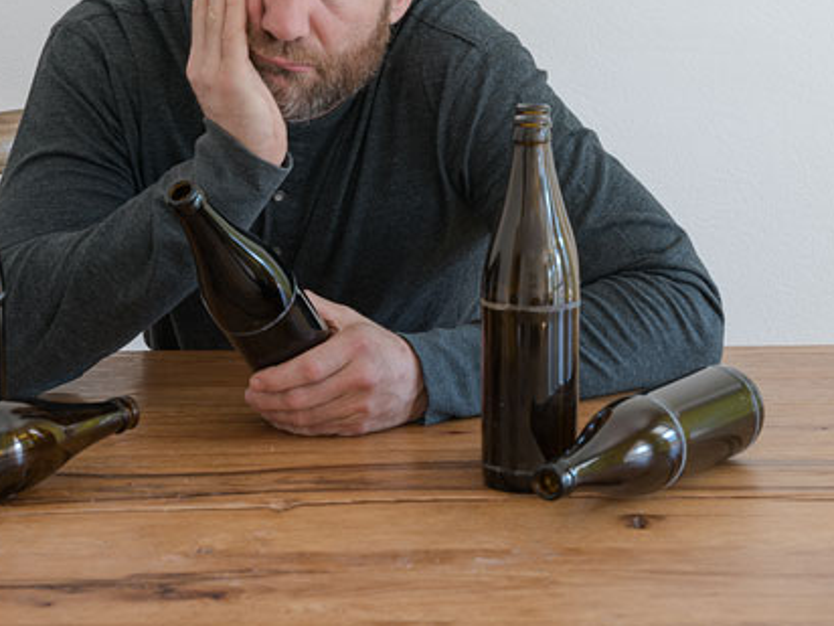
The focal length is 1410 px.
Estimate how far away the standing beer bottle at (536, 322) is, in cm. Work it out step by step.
Endpoints: (531, 105), (531, 491)
Physical span: about 27.7 cm
Apparent span = 491 - 105 = 386 px
Distance from the camera = focal length * physical span / apparent span = 1410 * 27.7 / 386 = 101.2 cm
